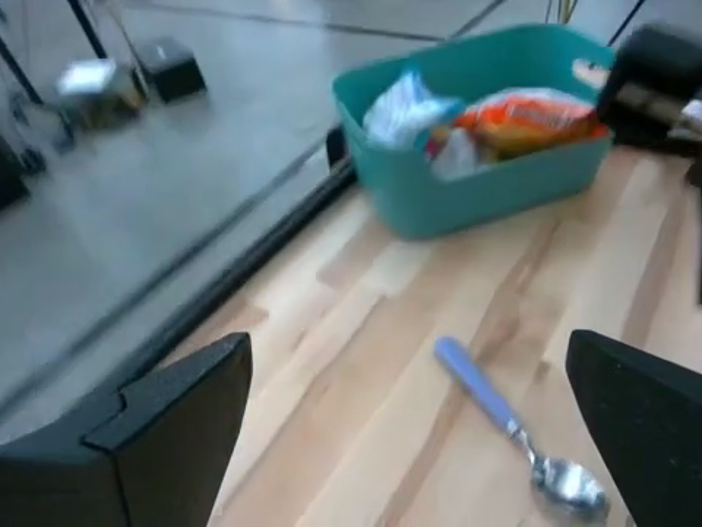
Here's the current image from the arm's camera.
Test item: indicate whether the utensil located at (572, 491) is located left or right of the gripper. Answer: Easy: right.
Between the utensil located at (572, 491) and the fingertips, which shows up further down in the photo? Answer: In the photo, the utensil located at (572, 491) appears further down.
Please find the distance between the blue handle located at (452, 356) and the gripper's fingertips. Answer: My estimate: 0.272m.
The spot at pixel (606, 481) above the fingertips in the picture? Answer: No.
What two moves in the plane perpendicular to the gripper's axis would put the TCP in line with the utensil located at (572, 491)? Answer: Shift 0.118m right and 0.176m down.
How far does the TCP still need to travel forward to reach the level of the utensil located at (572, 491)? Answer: Roughly 0.133m.
